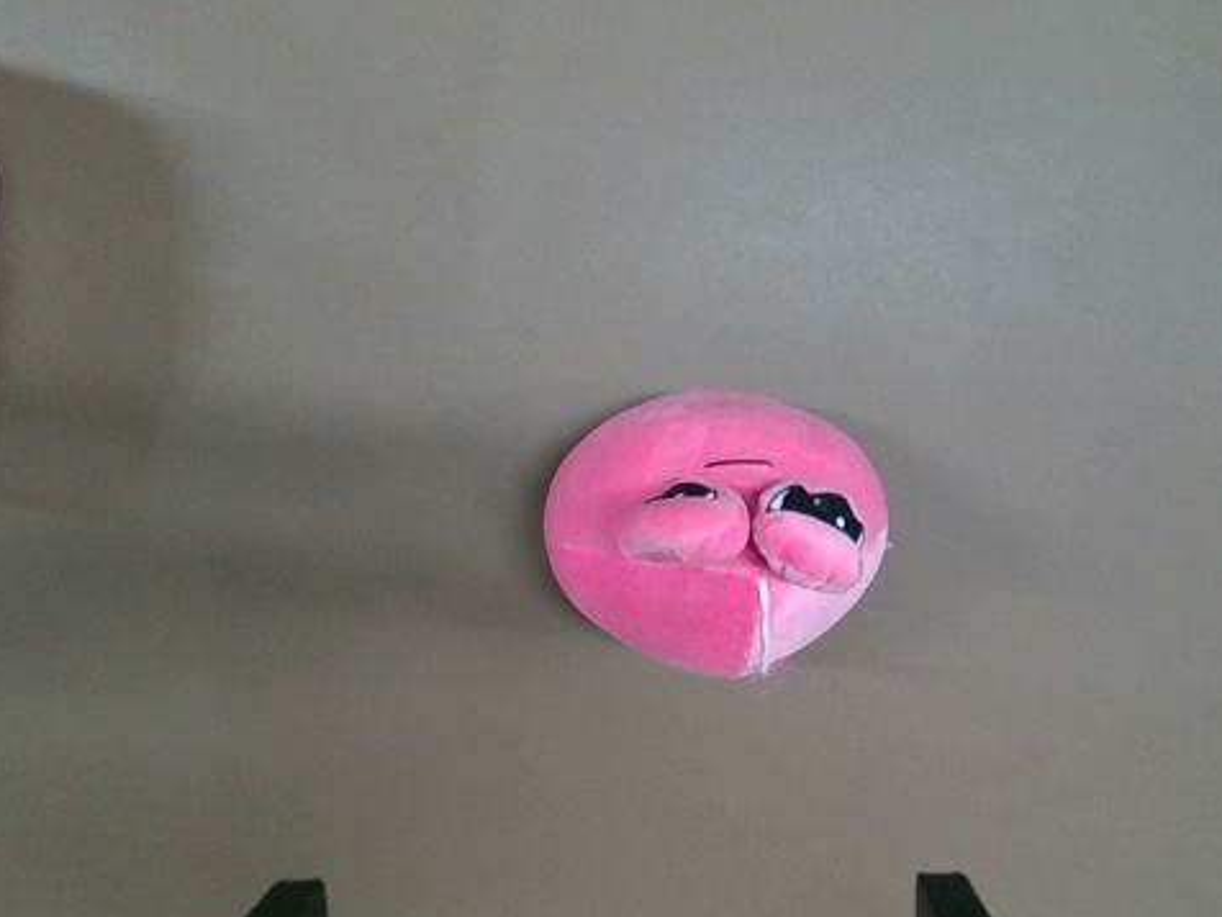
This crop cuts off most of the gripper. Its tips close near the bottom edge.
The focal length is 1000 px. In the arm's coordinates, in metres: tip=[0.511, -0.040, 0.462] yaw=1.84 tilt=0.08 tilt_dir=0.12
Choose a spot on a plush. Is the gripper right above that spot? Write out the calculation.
Plush: at (714, 517)
Where the gripper would land: (665, 545)
Offset right in the picture ≈ 0.022 m
Offset up in the picture ≈ 0.012 m
Picture right, in the arm's axes = (cos(yaw), sin(yaw)) = (cos(1.84), sin(1.84)) = (-0.266, 0.964)
Picture up, in the arm's axes = (-sin(yaw), cos(yaw)) = (-0.964, -0.266)
Move = offset right * picture right + offset up * picture up = 0.022 * (-0.266, 0.964) + 0.012 * (-0.964, -0.266) = (-0.017, 0.018) m
Goal = tip + move = (0.511, -0.040) + (-0.017, 0.018) = (0.494, -0.022) m
Distance to move = sqrt((-0.017)^2 + 0.018^2) = 0.025 m
Lined up (within 0.02 m)? 0.025 >= 0.02, so no
